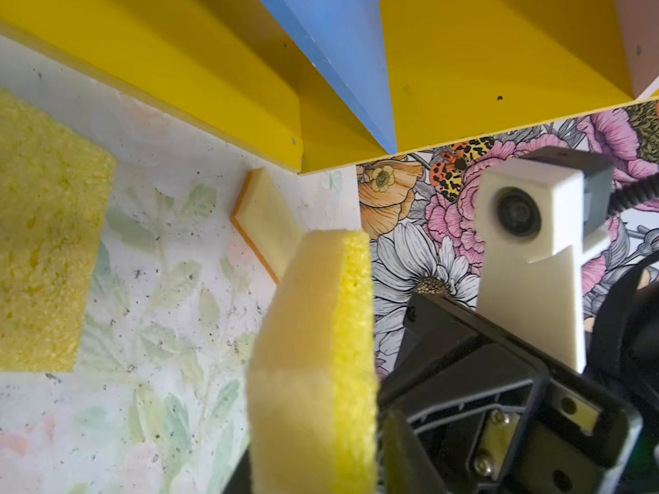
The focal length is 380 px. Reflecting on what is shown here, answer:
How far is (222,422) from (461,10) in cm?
49.9

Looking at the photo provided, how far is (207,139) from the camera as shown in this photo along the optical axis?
13.70 inches

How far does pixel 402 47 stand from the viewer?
0.478m

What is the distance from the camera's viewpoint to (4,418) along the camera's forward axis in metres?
0.187

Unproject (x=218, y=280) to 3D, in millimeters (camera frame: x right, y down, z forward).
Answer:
(-99, 27, 341)

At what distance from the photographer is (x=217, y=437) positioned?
1.055 ft

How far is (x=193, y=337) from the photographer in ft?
1.003

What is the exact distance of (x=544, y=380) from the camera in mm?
148

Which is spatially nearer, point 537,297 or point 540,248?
point 540,248

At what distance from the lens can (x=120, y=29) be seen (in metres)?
0.253

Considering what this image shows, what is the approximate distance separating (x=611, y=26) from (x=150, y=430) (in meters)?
0.559

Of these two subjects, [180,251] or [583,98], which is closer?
[180,251]

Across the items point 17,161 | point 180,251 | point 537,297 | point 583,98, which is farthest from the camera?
point 583,98

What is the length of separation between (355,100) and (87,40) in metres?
0.192

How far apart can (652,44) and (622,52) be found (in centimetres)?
6.0

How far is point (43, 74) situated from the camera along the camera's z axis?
0.216 meters

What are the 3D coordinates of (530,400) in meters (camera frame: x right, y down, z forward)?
(0.077, 0.054, 0.146)

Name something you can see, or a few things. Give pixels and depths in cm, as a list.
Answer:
- cream sponge (269,218): 40.2 cm
